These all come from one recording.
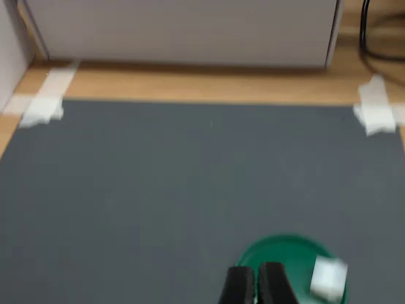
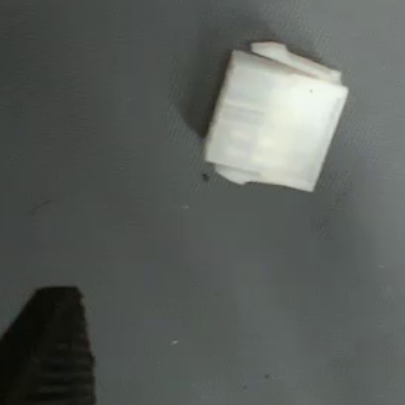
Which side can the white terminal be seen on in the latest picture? Right.
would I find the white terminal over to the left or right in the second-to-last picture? Right.
